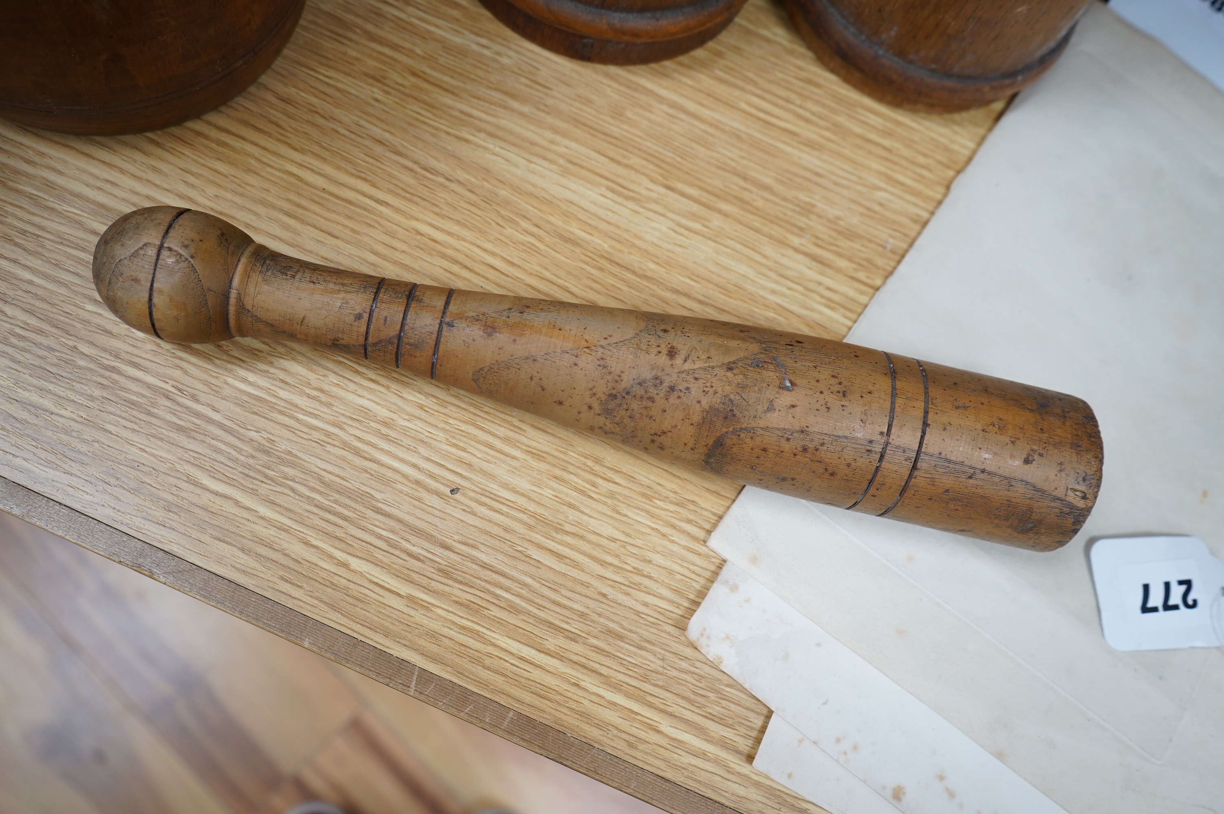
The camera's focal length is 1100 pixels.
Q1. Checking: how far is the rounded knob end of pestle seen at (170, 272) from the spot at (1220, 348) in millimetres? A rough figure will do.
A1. 380 millimeters

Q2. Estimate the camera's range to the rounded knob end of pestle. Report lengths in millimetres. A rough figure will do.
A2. 326 millimeters

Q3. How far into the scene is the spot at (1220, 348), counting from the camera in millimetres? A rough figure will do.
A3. 427 millimeters

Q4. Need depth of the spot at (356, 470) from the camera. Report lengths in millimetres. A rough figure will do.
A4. 365 millimeters

